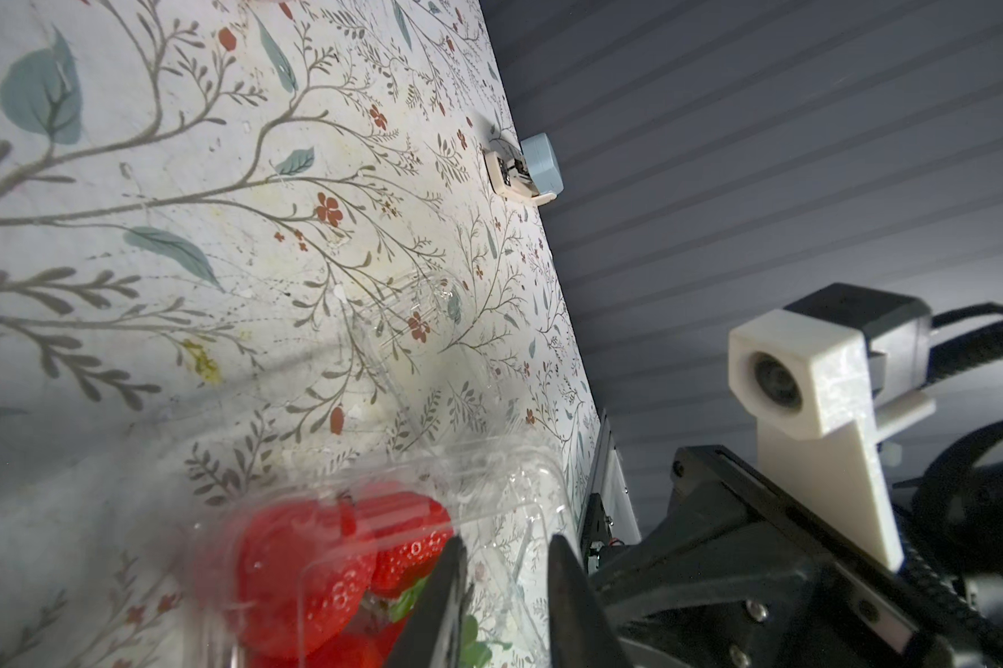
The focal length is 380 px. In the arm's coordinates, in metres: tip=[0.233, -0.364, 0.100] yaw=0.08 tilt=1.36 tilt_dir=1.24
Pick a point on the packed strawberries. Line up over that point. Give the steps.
Packed strawberries: at (336, 564)
Spot straight below the gripper: (368, 567)
Error right in the picture ≈ -0.011 m
Error up in the picture ≈ 0.000 m
Picture right, in the arm's axes = (cos(yaw), sin(yaw)) = (cos(0.08), sin(0.08)) = (0.997, 0.080)
Picture up, in the arm's axes = (-sin(yaw), cos(yaw)) = (-0.080, 0.997)
Move = error right · picture right + error up · picture up = -0.011 · (0.997, 0.080) + 0.000 · (-0.080, 0.997) = (-0.011, -0.001) m
Target = tip + move = (0.233, -0.364) + (-0.011, -0.001) = (0.222, -0.365) m
Length of the move = √((-0.011)² + (-0.001)²) = 0.011 m
Lined up before the move (within 0.02 m)? 0.011 < 0.02, so yes
